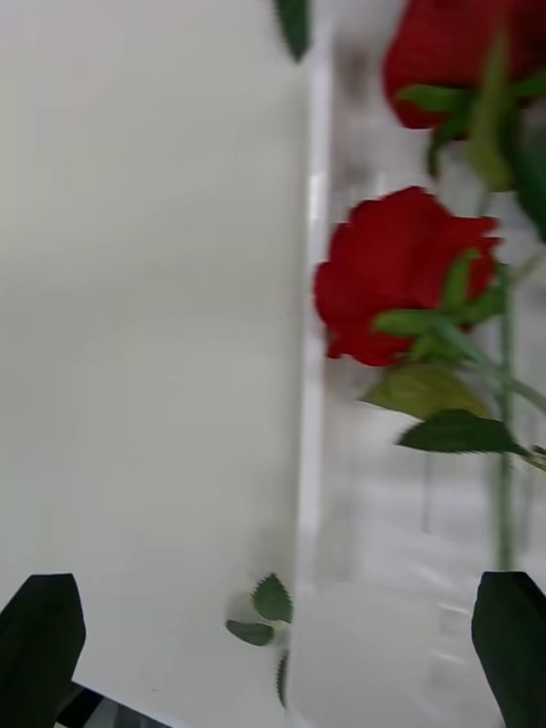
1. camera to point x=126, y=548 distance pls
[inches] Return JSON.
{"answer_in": 15}
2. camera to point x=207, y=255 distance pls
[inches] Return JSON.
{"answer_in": 13}
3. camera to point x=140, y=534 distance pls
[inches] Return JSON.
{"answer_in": 15}
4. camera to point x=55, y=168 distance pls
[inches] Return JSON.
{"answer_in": 17}
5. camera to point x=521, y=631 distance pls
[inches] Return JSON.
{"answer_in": 3}
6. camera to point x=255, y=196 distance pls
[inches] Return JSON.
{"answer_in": 13}
